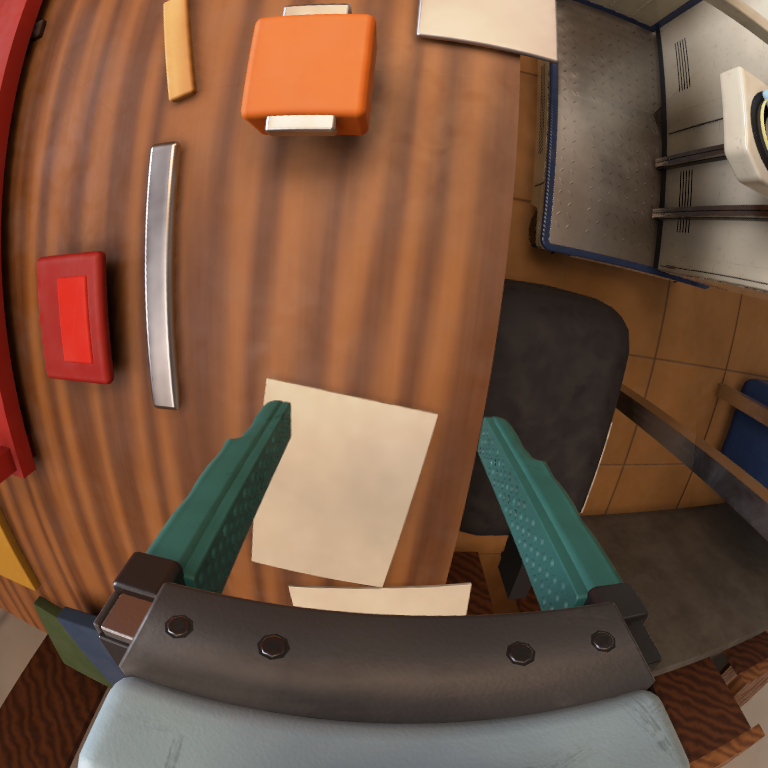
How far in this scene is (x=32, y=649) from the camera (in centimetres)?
98.5

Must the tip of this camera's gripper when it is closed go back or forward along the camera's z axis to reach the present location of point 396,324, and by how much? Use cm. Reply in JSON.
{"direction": "forward", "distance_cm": 14.9}

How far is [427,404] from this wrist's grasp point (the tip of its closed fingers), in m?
0.17

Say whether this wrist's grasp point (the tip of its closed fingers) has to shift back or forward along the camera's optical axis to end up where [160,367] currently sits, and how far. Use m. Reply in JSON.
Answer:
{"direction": "forward", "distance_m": 0.148}

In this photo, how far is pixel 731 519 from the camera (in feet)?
3.96

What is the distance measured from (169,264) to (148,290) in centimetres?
3.0

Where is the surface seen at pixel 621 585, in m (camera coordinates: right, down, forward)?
(0.053, 0.045, 0.071)

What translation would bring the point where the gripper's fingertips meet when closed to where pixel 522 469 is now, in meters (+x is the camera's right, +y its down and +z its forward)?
(0.045, 0.010, -0.043)

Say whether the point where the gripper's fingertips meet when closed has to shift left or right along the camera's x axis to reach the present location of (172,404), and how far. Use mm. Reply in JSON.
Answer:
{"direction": "left", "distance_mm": 193}

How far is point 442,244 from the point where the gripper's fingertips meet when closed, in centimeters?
18.6

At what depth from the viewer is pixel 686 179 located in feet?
2.21

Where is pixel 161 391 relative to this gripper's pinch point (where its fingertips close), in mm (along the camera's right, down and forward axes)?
(-202, -12, 155)

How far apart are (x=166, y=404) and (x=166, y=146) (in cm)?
22.7

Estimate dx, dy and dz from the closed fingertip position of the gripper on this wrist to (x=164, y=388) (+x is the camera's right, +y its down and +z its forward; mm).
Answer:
(-199, -14, 154)

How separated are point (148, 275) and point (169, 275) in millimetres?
21

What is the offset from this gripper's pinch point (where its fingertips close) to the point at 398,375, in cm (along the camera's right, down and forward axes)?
(1.1, -2.5, 16.3)

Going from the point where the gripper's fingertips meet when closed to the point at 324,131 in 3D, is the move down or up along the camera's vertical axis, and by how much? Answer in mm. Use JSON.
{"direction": "up", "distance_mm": 171}

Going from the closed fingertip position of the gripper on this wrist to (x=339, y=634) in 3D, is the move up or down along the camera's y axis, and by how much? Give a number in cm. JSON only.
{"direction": "down", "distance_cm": 1.9}

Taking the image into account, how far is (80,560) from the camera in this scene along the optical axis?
0.42 m

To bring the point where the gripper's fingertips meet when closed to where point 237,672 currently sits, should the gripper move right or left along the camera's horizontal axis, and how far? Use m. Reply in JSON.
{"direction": "left", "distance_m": 0.021}
